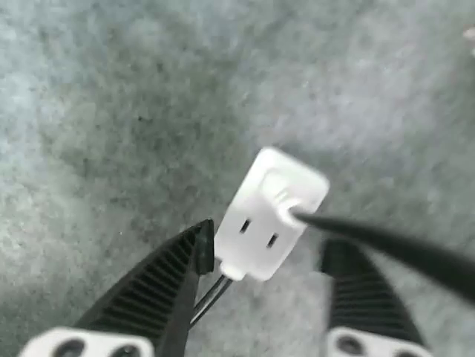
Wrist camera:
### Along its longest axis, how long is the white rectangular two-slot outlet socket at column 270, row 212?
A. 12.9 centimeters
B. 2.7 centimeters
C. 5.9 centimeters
C

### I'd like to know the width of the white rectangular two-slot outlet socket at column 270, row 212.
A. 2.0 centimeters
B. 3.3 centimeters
B

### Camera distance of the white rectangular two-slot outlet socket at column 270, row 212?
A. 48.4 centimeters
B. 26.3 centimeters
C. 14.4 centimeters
C

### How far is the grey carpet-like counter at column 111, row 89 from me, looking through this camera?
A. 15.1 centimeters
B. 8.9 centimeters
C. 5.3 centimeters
A

